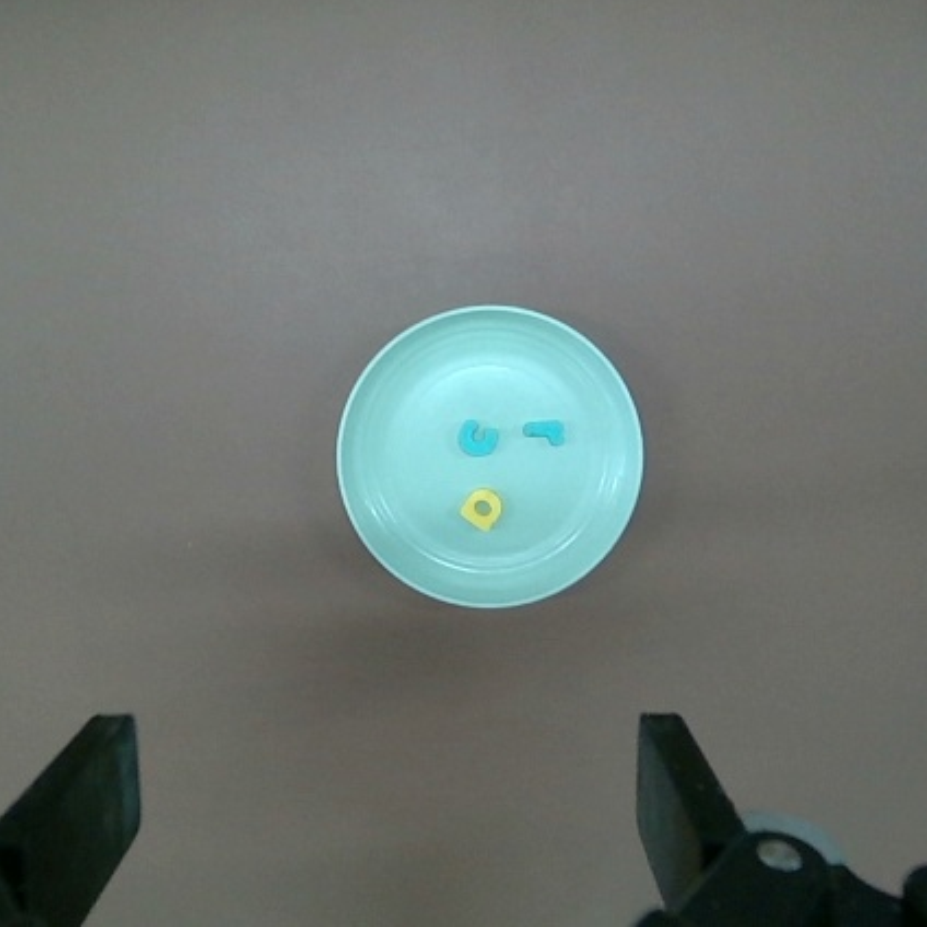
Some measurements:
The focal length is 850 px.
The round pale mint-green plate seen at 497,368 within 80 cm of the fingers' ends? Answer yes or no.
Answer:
Yes
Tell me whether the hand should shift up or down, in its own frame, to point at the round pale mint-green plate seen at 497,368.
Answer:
Up
